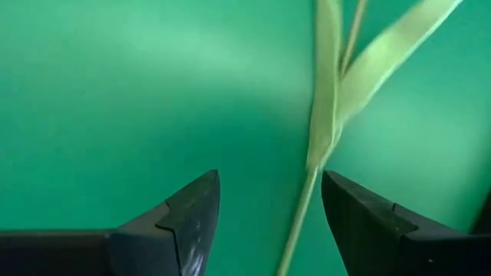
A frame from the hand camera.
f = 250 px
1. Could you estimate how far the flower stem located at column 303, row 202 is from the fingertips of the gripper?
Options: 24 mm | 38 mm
38 mm
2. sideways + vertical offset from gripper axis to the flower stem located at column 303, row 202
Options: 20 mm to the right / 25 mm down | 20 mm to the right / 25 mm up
20 mm to the right / 25 mm down
